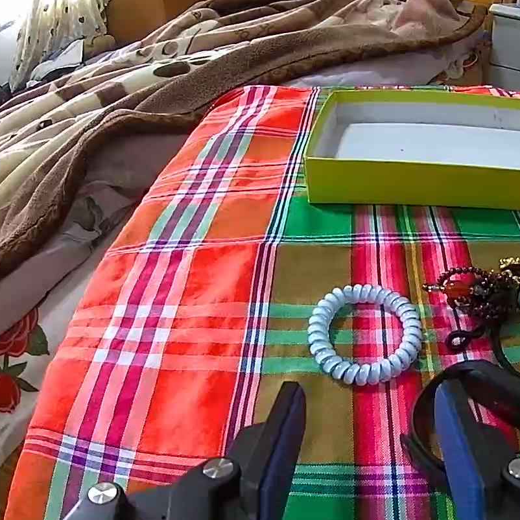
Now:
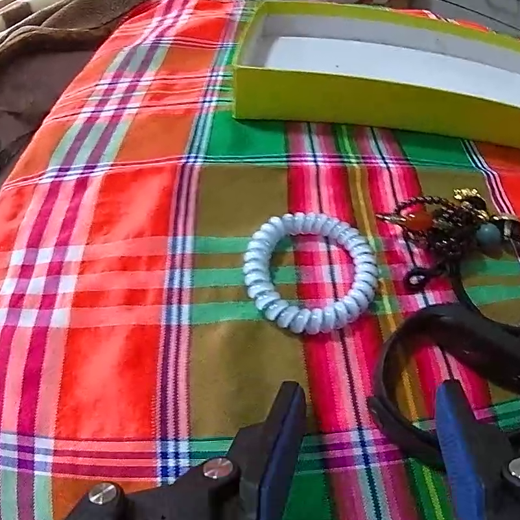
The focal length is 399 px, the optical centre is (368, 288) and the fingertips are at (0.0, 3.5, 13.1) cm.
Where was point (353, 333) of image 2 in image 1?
[397, 386]
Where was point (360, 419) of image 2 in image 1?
[395, 456]
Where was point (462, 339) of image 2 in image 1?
[492, 391]
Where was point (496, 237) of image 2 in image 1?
out of view
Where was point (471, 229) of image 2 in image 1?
[507, 294]
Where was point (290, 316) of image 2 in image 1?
[342, 369]
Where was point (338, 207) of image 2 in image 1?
[395, 280]
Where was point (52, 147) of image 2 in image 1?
[151, 223]
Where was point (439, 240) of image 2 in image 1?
[477, 305]
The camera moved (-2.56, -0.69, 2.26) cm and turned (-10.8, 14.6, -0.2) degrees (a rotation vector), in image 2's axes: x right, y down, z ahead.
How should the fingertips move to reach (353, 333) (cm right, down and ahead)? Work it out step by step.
Same point in image 1: (397, 386)
Lens distortion: small
Without the rotation = (397, 386) rotated by (10.8, -14.6, 0.2) degrees = (295, 309)
Shift in x = 295 − 353 = -58 px
Pixels from centre = 295 − 368 = -73 px
Depth = (focal length × move right − pixels from centre × move ahead) ÷ shift = (399 × (-2.56) − (-73) × 2.26) ÷ (-58) = (-1021.44 − (-164.98)) ÷ (-58) = -856.46 ÷ (-58) = 14.8 cm
Right of the camera = (x − centre x) × depth ÷ focal length = (353 − 368) × 14.8 ÷ 399 = -0.6 cm
Down from the camera = (y − centre y) × depth ÷ focal length = (333 − 288) × 14.8 ÷ 399 = 1.7 cm
Offset = (right, down, depth) − fingertips = (-0.6, 1.7, 14.8) − (0.0, 3.5, 13.1) = (-0.6, -1.8, 1.7) cm
Between the fingers? no
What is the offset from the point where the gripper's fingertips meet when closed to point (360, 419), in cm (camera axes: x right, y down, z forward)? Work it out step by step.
Same point in image 1: (395, 456)
Lens distortion: large, but it mostly cancels out here
Without the rotation = (395, 456) rotated by (10.8, -14.6, 0.2) degrees = (293, 374)
Shift in x = 293 − 360 = -67 px
Pixels from centre = 293 − 368 = -75 px
Depth = (focal length × move right − pixels from centre × move ahead) ÷ shift = (399 × (-2.56) − (-75) × 2.26) ÷ (-67) = (-1021.44 − (-169.5)) ÷ (-67) = -851.94 ÷ (-67) = 12.7 cm
Right of the camera = (x − centre x) × depth ÷ focal length = (360 − 368) × 12.7 ÷ 399 = -0.3 cm
Down from the camera = (y − centre y) × depth ÷ focal length = (419 − 288) × 12.7 ÷ 399 = 4.2 cm
Offset = (right, down, depth) − fingertips = (-0.3, 4.2, 12.7) − (0.0, 3.5, 13.1) = (-0.3, 0.7, -0.4) cm
Between the fingers? yes
